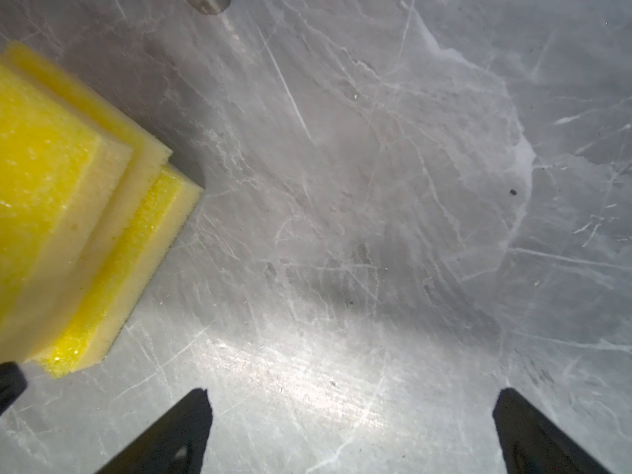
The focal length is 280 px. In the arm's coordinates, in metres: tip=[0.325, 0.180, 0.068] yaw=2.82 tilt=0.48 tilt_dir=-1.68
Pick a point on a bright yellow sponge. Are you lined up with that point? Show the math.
Bright yellow sponge: at (151, 153)
Going straight down, the gripper lands at: (365, 344)
Error right in the image ≈ -0.090 m
Error up in the image ≈ 0.087 m
Image right, in the arm's axes = (cos(yaw), sin(yaw)) = (cos(2.82), sin(2.82)) = (-0.949, 0.316)
Image up, in the arm's axes = (-sin(yaw), cos(yaw)) = (-0.316, -0.949)
Move = error right × image right + error up × image up = -0.090 × (-0.949, 0.316) + 0.087 × (-0.316, -0.949) = (0.058, -0.111) m
Target = tip + move = (0.325, 0.180) + (0.058, -0.111) = (0.383, 0.069) m
Distance to move = √(0.058² + (-0.111)²) = 0.125 m
Lined up (within 0.02 m)? 0.125 ≥ 0.02, so no
